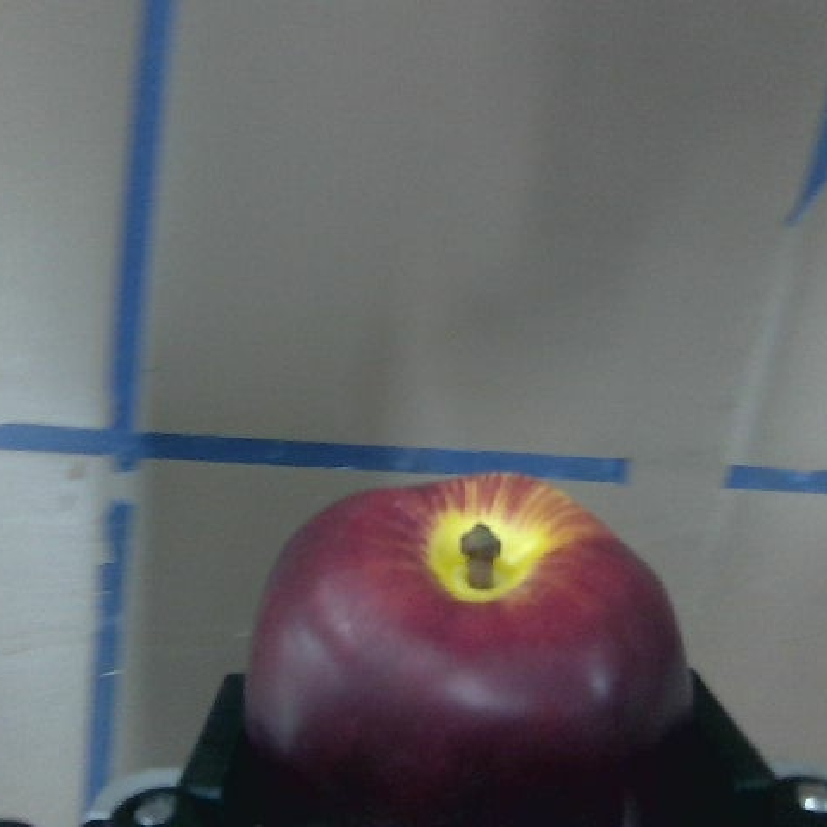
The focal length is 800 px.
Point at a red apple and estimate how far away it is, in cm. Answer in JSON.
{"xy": [426, 690], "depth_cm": 12.9}
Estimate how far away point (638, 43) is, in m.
0.28
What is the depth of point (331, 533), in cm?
15.7
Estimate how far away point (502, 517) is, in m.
0.16
